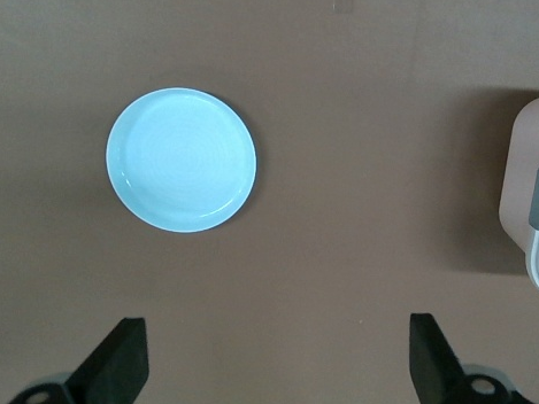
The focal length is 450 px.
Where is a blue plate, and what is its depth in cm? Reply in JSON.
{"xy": [182, 160], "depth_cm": 56.9}
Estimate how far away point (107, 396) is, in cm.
12.0
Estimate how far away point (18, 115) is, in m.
0.554
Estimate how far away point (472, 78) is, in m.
0.561
